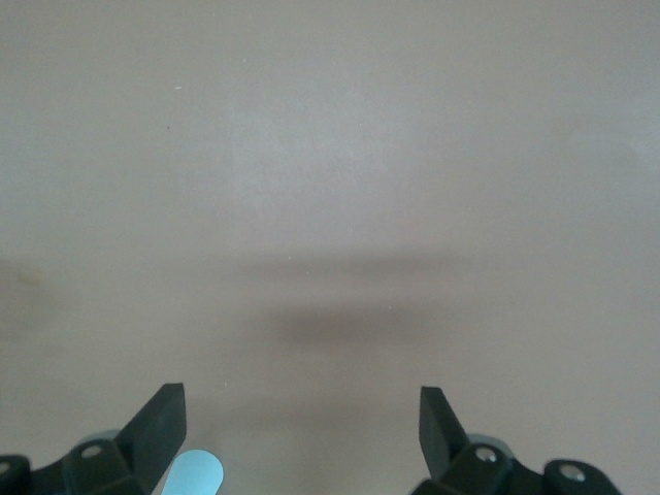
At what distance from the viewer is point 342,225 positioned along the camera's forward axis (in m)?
0.541

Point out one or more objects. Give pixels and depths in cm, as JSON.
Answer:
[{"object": "blue cup", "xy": [195, 474], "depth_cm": 54.0}]

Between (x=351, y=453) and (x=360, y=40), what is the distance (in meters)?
0.574

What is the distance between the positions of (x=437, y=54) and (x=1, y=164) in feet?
1.928

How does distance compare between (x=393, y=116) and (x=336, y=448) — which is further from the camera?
(x=336, y=448)

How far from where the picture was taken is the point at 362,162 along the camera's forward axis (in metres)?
0.530

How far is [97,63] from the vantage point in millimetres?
505

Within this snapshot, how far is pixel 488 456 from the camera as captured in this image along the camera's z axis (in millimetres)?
102

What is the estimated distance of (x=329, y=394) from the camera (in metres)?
0.572

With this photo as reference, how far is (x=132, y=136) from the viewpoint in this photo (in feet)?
1.700

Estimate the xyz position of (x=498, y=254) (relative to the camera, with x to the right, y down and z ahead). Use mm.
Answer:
(230, 7, 551)

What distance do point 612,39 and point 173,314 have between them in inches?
27.19

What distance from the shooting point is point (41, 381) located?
0.559 metres

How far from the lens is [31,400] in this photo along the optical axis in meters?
0.562

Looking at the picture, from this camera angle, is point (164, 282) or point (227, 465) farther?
point (227, 465)

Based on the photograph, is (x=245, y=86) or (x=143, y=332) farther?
(x=143, y=332)

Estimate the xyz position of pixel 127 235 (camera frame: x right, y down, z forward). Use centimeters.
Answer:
(-27.7, -1.8, 53.5)

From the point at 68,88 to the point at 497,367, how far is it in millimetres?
694
